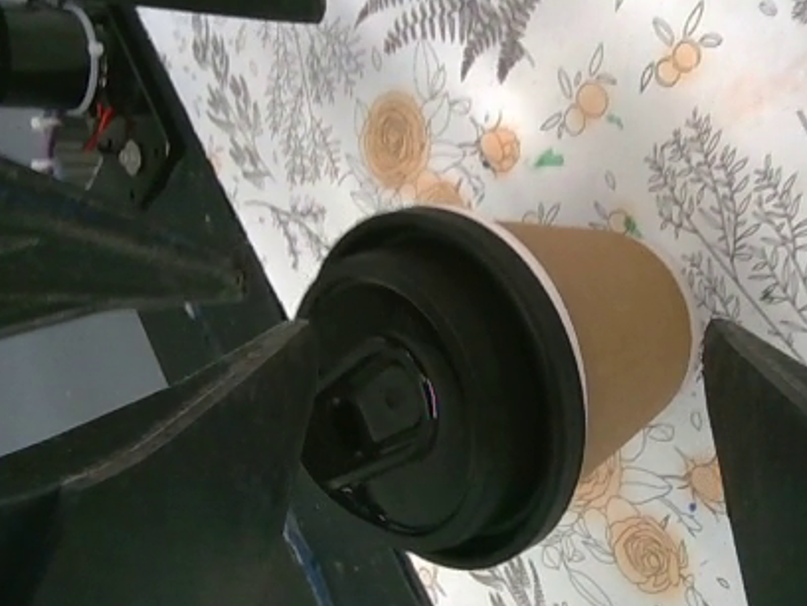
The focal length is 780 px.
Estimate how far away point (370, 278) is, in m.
0.177
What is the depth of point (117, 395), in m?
0.505
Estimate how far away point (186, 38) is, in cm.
42.3
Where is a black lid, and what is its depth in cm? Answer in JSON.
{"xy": [446, 436], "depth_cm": 17.0}
